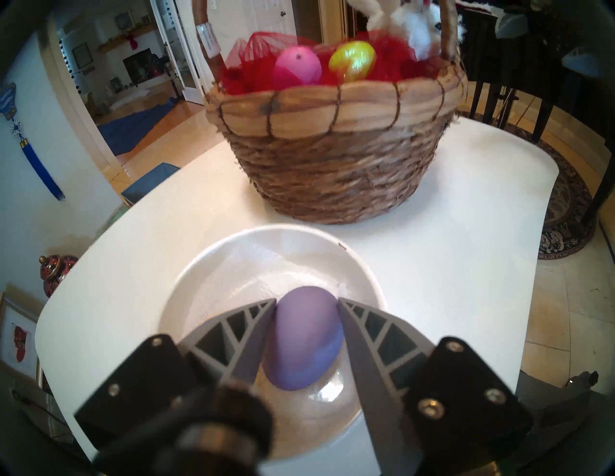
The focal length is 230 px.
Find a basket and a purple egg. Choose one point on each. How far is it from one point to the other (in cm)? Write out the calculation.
Basket: pixel (336, 159), depth ≈ 16.3 cm
Purple egg: pixel (304, 336), depth ≈ 11.4 cm
Gap across the image ≈ 10.7 cm
Depth gap = 16.3 - 11.4 = 4.9 cm
Straight-line distance = √(gap across the image² + depth gap²) = √(10.7² + 4.9²) = 11.8 cm
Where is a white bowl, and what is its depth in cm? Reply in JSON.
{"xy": [200, 282], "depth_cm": 16.2}
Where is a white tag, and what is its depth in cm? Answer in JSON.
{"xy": [207, 40], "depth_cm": 18.2}
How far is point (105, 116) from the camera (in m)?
3.629
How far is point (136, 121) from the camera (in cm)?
305.2
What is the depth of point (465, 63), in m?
0.778
